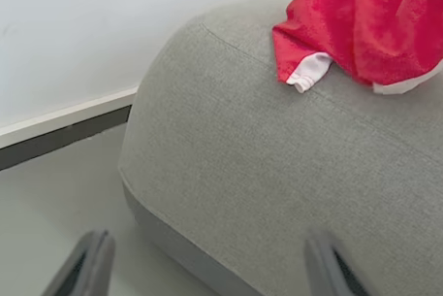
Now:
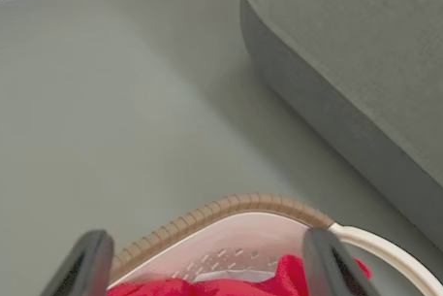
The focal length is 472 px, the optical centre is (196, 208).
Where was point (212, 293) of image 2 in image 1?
out of view
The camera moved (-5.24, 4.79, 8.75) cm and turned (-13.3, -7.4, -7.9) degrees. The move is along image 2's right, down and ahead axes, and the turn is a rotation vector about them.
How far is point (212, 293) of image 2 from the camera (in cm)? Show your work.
Match in image 1: out of view, so can't triangulate
Estimated depth ≈ 28.1 cm
